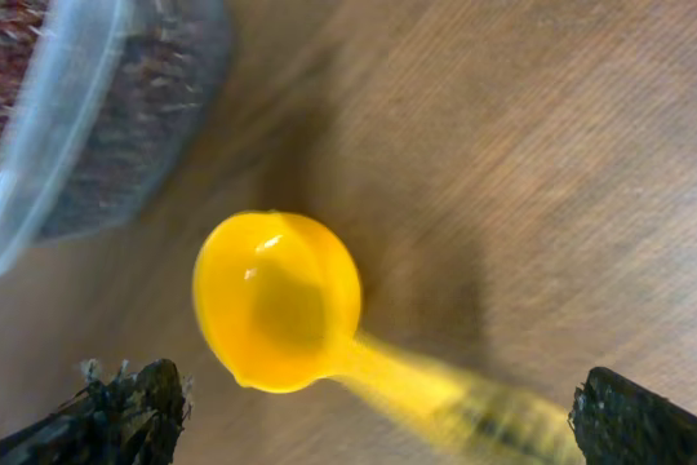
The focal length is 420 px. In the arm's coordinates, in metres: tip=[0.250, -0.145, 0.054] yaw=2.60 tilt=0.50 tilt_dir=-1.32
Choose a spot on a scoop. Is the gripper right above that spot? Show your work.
Scoop: at (278, 302)
Spot straight below the gripper: (449, 312)
Gap right in the image ≈ -0.064 m
Gap up in the image ≈ 0.001 m
Image right, in the arm's axes = (cos(yaw), sin(yaw)) = (cos(2.60), sin(2.60)) = (-0.857, 0.516)
Image up, in the arm's axes = (-sin(yaw), cos(yaw)) = (-0.516, -0.857)
Move = gap right × image right + gap up × image up = -0.064 × (-0.857, 0.516) + 0.001 × (-0.516, -0.857) = (0.054, -0.034) m
Goal = tip + move = (0.250, -0.145) + (0.054, -0.034) = (0.304, -0.179) m
Distance to move = √(0.054² + (-0.034)²) = 0.064 m
Lined up (within 0.02 m)? 0.064 ≥ 0.02, so no
